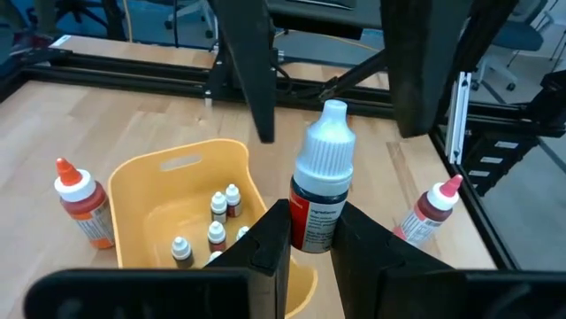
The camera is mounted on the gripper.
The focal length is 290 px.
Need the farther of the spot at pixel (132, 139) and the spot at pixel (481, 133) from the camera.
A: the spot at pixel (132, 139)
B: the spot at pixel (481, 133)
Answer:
B
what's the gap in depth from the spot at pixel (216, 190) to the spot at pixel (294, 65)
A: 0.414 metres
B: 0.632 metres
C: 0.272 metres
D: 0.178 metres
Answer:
C
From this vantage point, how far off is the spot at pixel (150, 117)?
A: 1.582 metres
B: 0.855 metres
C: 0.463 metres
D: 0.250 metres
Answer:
C
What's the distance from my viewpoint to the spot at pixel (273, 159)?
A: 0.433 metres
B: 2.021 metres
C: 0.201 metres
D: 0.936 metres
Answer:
A
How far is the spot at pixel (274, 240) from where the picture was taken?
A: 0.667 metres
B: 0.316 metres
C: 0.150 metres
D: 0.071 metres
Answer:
D
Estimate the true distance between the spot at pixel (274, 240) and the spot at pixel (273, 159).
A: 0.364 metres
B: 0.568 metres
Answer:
A
